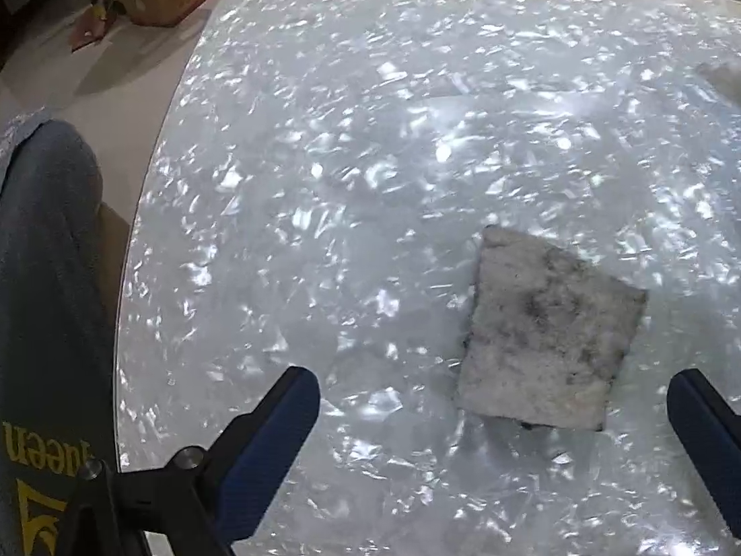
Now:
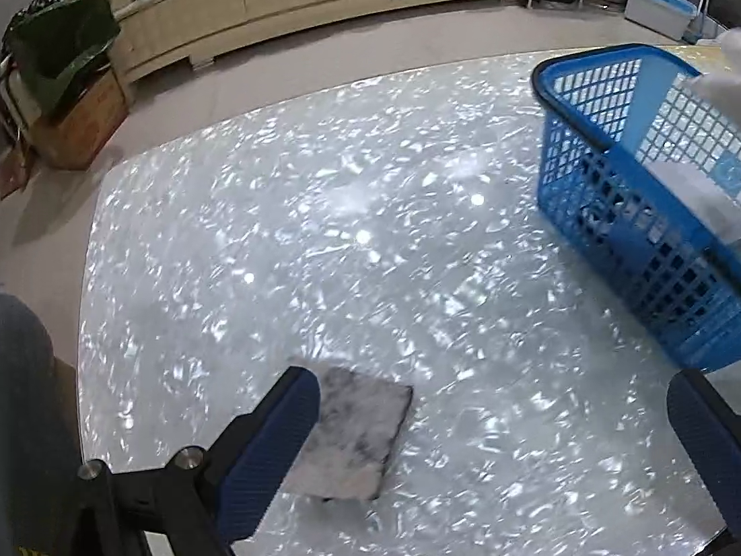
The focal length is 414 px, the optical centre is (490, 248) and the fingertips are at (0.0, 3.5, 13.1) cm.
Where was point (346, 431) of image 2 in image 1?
[570, 333]
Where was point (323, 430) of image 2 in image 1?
[537, 327]
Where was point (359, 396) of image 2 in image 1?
[588, 290]
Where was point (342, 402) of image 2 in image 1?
[568, 293]
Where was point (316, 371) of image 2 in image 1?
[531, 248]
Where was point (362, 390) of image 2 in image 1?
[591, 282]
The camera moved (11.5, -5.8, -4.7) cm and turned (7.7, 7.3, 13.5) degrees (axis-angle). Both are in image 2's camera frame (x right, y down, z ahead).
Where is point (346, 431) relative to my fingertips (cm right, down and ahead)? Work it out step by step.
In image 1: (570, 333)
Lens distortion: too large to triangulate
Estimated depth: about 23.1 cm
Right of the camera: about -9.1 cm
Down from the camera: about 11.5 cm
From the fingertips = (right, down, depth) - fingertips = (-9.1, 11.5, 23.1) - (0.0, 3.5, 13.1) = (-9.1, 8.0, 10.0) cm
Between the fingers? no
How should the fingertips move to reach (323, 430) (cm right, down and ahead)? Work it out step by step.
In image 1: (537, 327)
Lens distortion: too large to triangulate
Estimated depth: about 22.9 cm
Right of the camera: about -10.6 cm
Down from the camera: about 11.5 cm
From the fingertips = (right, down, depth) - fingertips = (-10.6, 11.5, 22.9) - (0.0, 3.5, 13.1) = (-10.6, 8.0, 9.8) cm
Between the fingers? no
